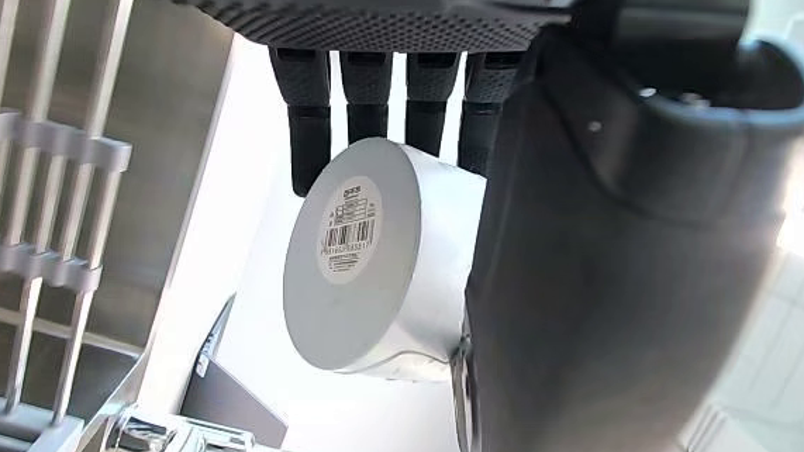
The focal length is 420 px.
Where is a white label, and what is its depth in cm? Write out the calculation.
Position in the image: (352, 218)
Endpoints: (341, 283), (359, 176)
Size in the image = sqrt((359 - 341)**2 + (283 - 176)**2) = 109 px
Real size ~ 3.3 cm
Distance from the camera = focal length * real size / size in the image = 420 * 3.3 / 109 = 12.7 cm
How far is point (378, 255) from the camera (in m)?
0.112
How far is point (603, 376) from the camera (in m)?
0.056
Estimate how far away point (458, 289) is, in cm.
10.7
